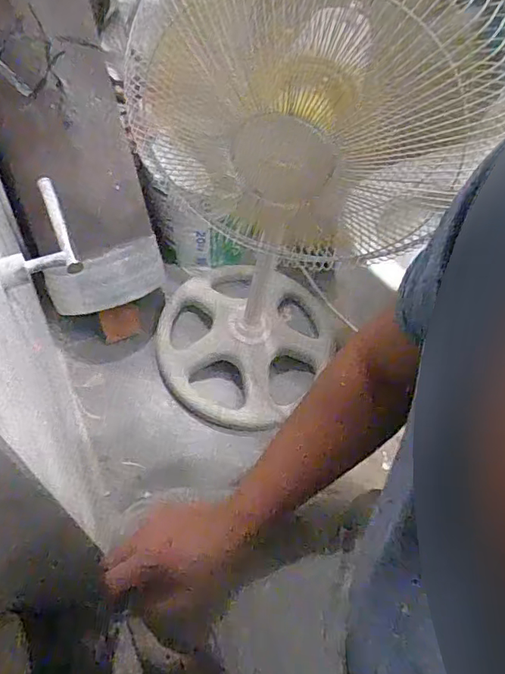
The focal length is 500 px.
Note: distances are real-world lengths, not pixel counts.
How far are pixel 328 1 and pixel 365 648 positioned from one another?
24.36 inches

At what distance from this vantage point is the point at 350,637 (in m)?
0.51

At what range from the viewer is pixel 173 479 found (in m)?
1.04

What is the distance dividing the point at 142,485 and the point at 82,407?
0.21 metres

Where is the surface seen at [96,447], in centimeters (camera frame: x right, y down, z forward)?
(-32.4, 22.7, 103.5)

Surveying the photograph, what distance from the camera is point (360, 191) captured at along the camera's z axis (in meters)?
0.68

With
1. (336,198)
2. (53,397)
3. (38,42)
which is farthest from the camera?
(53,397)

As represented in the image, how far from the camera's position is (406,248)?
69.8 cm

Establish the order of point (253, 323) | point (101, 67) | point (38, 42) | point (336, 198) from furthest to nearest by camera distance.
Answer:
1. point (253, 323)
2. point (101, 67)
3. point (38, 42)
4. point (336, 198)

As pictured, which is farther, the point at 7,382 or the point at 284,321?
the point at 284,321

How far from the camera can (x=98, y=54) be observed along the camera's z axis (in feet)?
3.07

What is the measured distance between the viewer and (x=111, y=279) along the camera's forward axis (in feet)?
3.37

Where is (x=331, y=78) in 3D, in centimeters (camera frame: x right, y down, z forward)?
(8.9, -29.0, 54.3)

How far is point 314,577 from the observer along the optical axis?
0.53m

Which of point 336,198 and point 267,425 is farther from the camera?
point 267,425

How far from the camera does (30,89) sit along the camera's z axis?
33.41 inches

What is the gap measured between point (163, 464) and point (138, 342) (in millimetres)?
288

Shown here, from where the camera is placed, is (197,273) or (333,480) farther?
(197,273)

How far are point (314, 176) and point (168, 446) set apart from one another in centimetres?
65.6

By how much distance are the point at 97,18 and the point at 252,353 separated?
2.666 feet

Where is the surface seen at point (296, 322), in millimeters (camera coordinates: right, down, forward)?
(104, -39, 1231)

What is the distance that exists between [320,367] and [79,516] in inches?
23.32

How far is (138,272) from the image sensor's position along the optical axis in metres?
1.05
